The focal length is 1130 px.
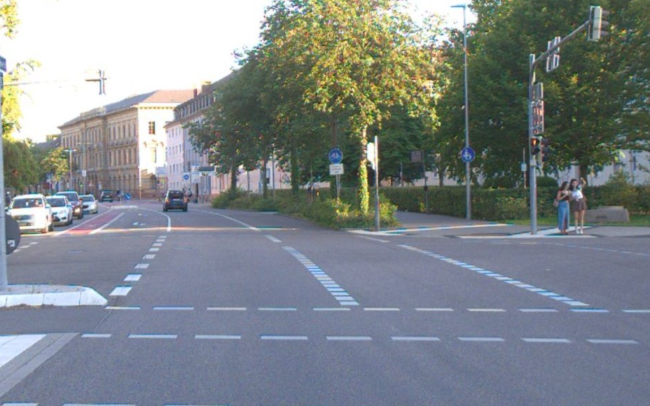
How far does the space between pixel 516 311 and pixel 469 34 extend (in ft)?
137

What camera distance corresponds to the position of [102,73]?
41.0 metres

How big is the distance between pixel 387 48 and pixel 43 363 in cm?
3390

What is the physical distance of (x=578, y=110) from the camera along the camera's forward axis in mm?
45505

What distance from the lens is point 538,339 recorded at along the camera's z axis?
12.2 metres

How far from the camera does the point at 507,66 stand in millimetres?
49131

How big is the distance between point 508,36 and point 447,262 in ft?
89.4

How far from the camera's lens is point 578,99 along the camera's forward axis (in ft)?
147

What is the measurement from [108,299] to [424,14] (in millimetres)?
28659

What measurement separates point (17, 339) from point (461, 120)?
145 ft

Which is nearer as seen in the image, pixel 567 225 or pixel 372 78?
pixel 567 225

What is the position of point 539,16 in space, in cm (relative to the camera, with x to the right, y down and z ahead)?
(869, -723, 4646)

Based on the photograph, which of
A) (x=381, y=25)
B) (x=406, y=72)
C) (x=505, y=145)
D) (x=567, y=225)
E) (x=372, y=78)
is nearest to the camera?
(x=567, y=225)

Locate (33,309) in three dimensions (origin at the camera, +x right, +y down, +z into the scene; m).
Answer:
(-3.90, 1.36, 14.93)

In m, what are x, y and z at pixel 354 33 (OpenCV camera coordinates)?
(1.06, -5.90, 41.25)

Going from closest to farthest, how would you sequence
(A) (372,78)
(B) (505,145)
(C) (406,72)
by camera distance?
(A) (372,78) < (B) (505,145) < (C) (406,72)

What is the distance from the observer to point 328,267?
2276 cm

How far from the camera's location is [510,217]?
45.4m

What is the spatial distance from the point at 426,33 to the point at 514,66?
6594 millimetres

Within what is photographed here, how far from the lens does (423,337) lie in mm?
12129

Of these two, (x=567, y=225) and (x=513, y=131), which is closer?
(x=567, y=225)

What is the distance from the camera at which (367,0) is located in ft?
139

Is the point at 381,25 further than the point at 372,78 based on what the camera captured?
No
